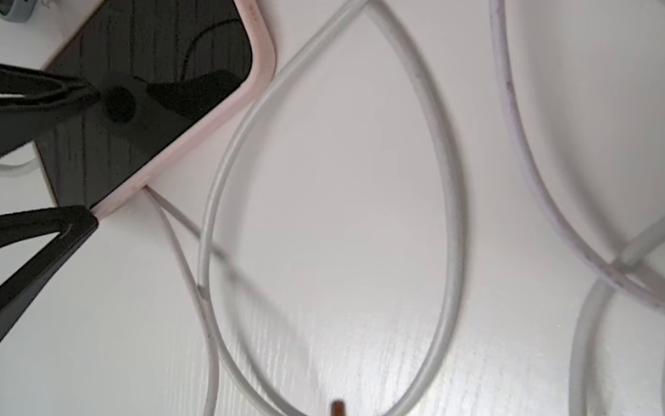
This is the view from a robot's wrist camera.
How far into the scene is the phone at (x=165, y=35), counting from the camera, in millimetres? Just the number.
249

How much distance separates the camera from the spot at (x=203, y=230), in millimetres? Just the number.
249

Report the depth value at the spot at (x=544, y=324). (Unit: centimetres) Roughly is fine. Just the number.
17

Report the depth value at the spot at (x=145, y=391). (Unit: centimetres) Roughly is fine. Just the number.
29

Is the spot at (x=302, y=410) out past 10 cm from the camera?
yes

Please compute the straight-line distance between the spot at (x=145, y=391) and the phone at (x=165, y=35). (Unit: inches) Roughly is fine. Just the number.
6

